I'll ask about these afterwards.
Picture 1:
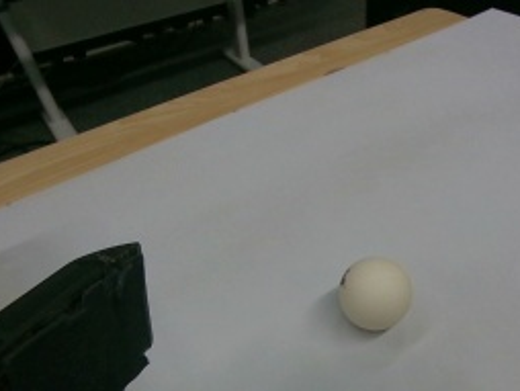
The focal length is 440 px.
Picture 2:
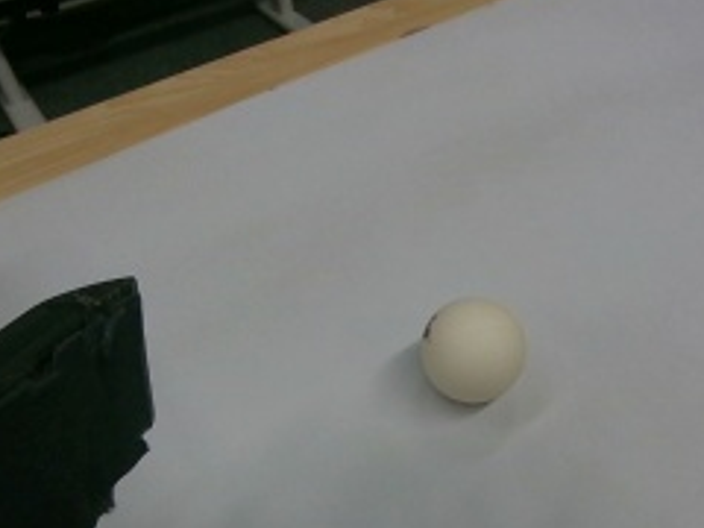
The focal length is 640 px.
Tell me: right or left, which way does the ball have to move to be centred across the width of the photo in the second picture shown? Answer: left
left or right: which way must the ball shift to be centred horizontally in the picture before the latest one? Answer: left
